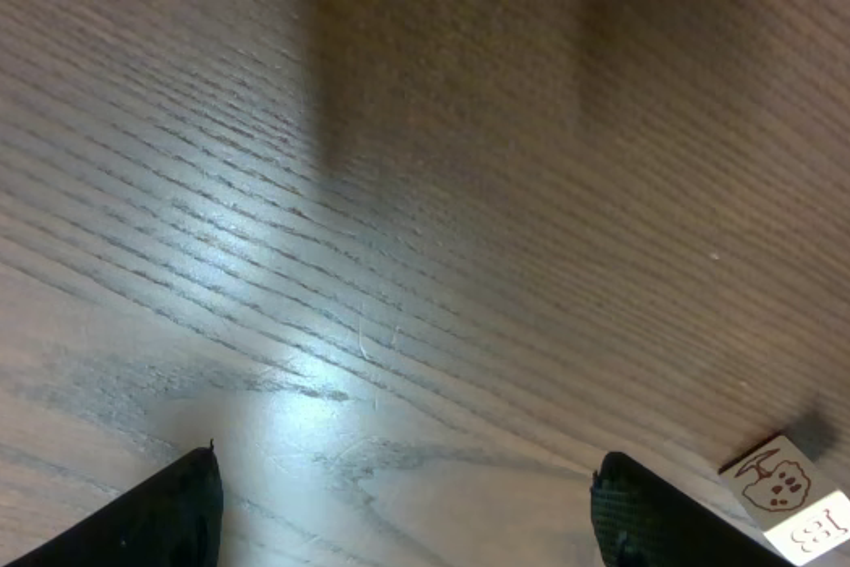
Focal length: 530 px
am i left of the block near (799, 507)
yep
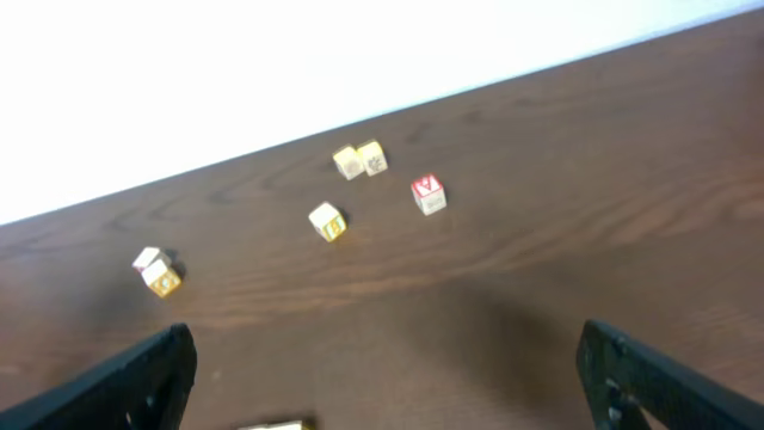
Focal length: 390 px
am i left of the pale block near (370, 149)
nope
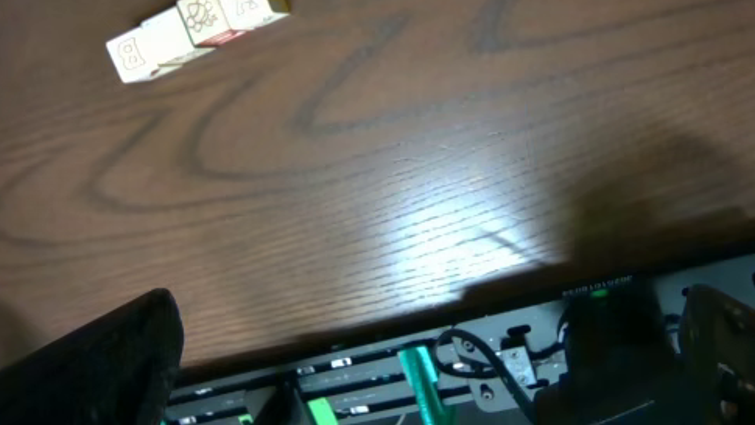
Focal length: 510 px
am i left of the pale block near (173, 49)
nope
